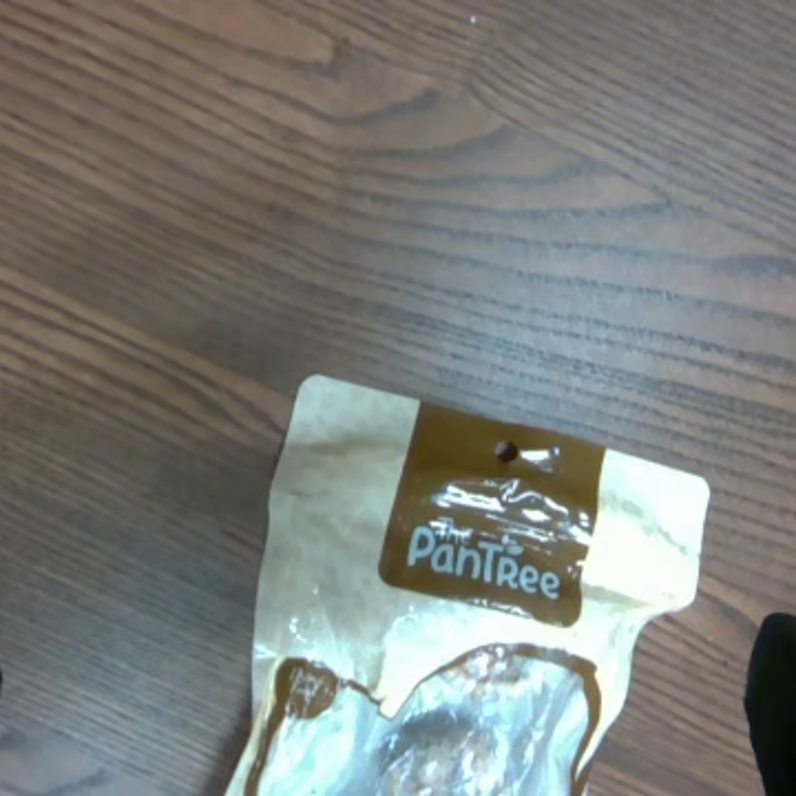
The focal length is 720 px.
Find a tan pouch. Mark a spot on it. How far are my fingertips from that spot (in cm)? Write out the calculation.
Where the fingertips would meet: at (355, 654), depth: about 9.5 cm
Tan pouch: at (480, 556), depth: about 24.3 cm
Forward = object depth - fingertip depth = 24.3 - 9.5 = 14.8 cm
Right of the fingertips: about 4.1 cm
Down from the fingertips: about 1.9 cm
Straight-line distance = sqrt(forward^2 + right^2 + down^2) = sqrt(14.8^2 + 4.1^2 + 1.9^2) = 15.5 cm
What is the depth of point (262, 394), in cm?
26.4
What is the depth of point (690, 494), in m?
0.26
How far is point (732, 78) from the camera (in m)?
0.26
